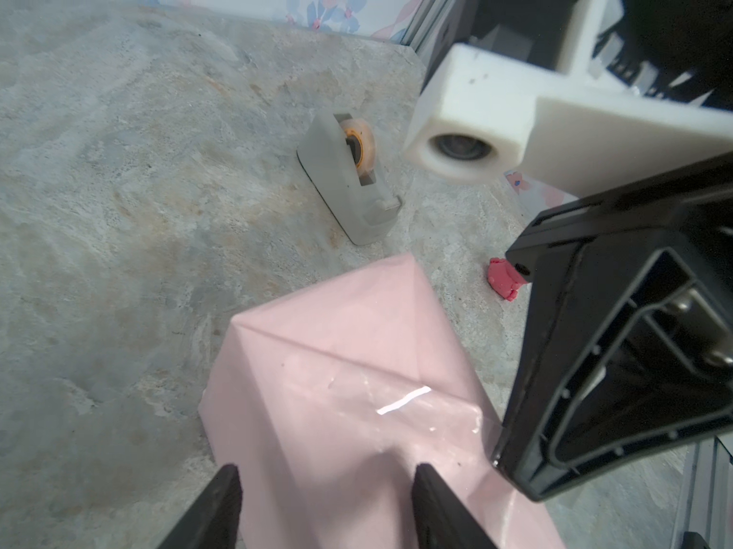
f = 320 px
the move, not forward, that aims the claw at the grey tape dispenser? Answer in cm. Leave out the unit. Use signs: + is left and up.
-1.3, 3.8
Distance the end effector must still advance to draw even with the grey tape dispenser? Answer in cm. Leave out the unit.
24.0
